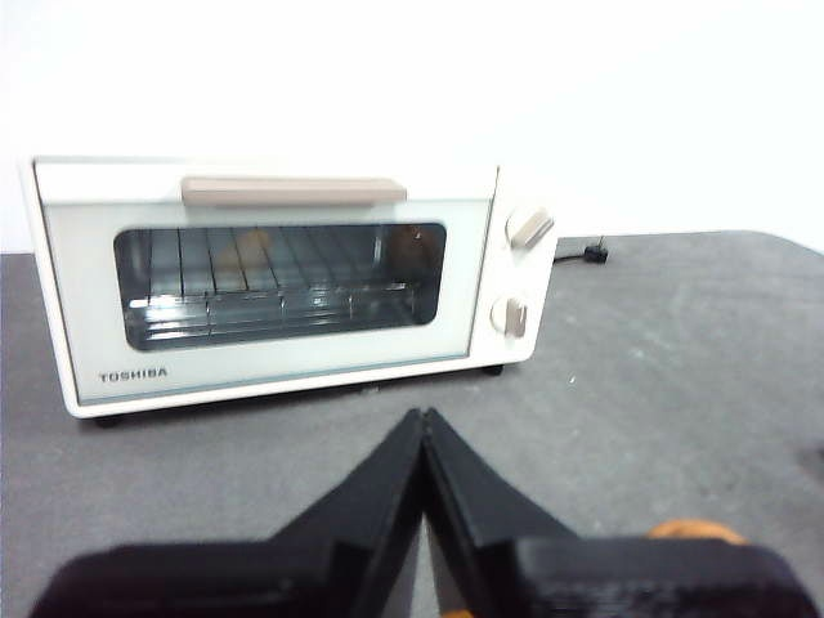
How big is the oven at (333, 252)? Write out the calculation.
Actual size ≈ 33.8 cm
Edge pixels: (44, 290), (552, 225)
Size in pixels = √((552 - 44)² + (290 - 225)²) = 512 px
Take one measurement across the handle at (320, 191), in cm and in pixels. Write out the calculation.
Actual size ≈ 13.3 cm
Edge pixels: (182, 191), (406, 191)
Size in pixels = 406 - 182 = 224 px
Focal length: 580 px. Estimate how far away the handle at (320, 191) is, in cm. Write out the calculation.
Distance from the camera = focal length · actual size / size in pixels = 580 · 13.3 / 224 = 34.4 cm
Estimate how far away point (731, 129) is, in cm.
95.8
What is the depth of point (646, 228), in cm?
99.5
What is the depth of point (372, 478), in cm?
9.6
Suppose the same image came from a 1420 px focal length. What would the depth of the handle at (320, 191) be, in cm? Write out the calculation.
Distance from the camera = focal length · actual size / size in pixels = 1420 · 13.3 / 224 = 84.3 cm
